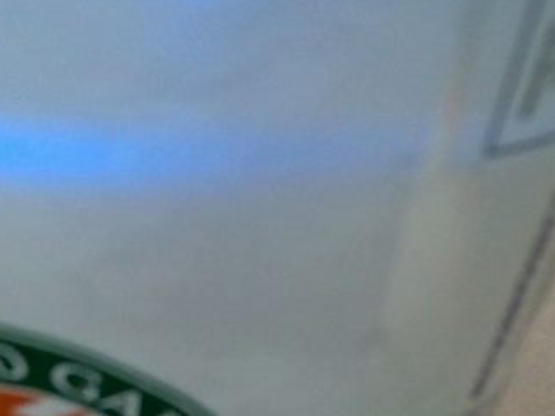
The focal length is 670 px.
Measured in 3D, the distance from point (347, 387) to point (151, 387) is 0.02 metres.
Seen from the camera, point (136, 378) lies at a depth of 0.06 metres.
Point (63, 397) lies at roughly 0.06 metres from the camera.
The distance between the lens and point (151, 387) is 0.06 metres.
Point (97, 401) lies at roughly 0.06 metres from the camera.
